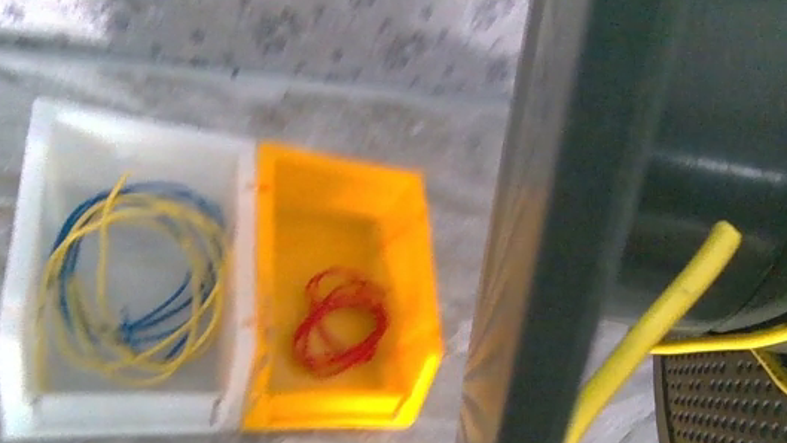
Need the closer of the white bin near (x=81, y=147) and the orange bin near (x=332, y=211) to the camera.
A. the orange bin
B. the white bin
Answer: B. the white bin
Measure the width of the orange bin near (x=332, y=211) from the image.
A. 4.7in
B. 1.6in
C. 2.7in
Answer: A. 4.7in
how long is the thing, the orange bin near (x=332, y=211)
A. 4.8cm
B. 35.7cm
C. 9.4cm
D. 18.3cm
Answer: D. 18.3cm
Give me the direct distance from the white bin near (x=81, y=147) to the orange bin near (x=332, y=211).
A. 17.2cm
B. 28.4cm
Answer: A. 17.2cm
